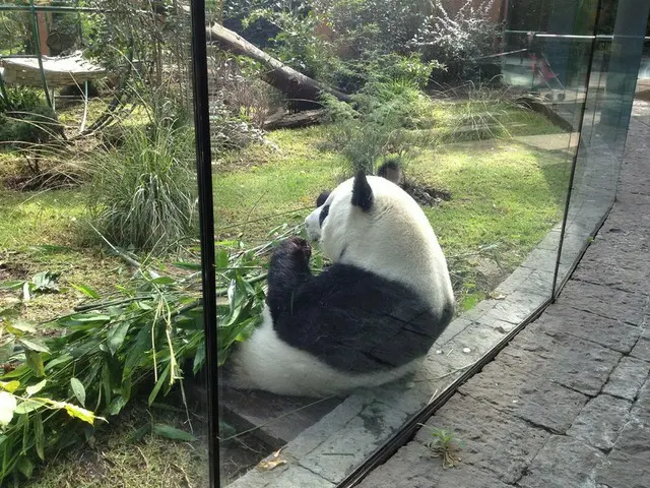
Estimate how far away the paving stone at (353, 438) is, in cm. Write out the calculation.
Endpoints: (315, 473), (391, 411)
True size ≈ 34.9 cm
Apparent size = √((391 − 315)² + (473 − 411)²) = 98 px
Focal length ≈ 560 px
Distance = focal length × true size ÷ apparent size = 560 × 34.9 ÷ 98 = 199.4 cm
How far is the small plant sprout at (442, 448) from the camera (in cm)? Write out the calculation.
Endpoints: (443, 429), (443, 468)
True size ≈ 14.7 cm
Apparent size = 468 − 429 = 39 px
Distance = focal length × true size ÷ apparent size = 560 × 14.7 ÷ 39 = 211.1 cm
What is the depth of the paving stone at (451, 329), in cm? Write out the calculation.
Endpoints: (436, 344), (466, 316)
True size ≈ 18.0 cm
Apparent size = √((466 − 436)² + (344 − 316)²) = 41 px
Distance = focal length × true size ÷ apparent size = 560 × 18.0 ÷ 41 = 245.9 cm
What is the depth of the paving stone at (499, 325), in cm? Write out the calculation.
Endpoints: (475, 321), (513, 329)
True size ≈ 20.4 cm
Apparent size = √((513 − 475)² + (329 − 321)²) = 39 px
Distance = focal length × true size ÷ apparent size = 560 × 20.4 ÷ 39 = 292.9 cm
